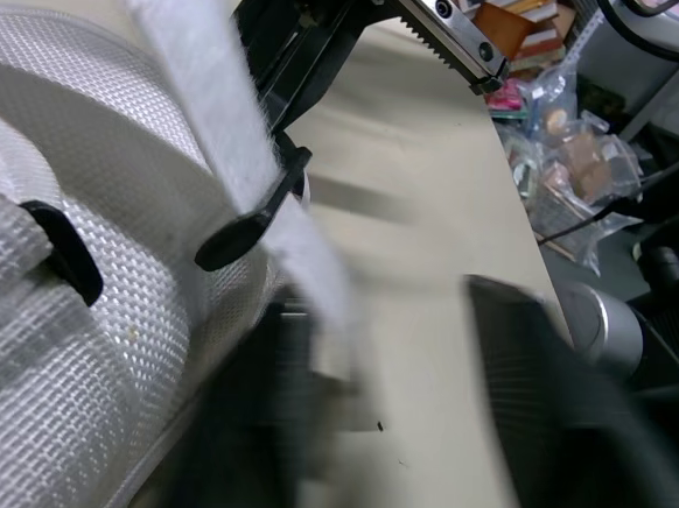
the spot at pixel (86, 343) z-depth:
6.6 centimetres
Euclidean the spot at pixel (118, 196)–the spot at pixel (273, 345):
3.7 centimetres
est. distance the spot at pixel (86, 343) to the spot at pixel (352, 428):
7.4 centimetres
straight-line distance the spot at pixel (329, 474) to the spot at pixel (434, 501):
2.8 centimetres
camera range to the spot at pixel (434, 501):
11.4 centimetres
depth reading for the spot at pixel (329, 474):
11.0 centimetres
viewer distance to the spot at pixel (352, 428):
11.9 centimetres
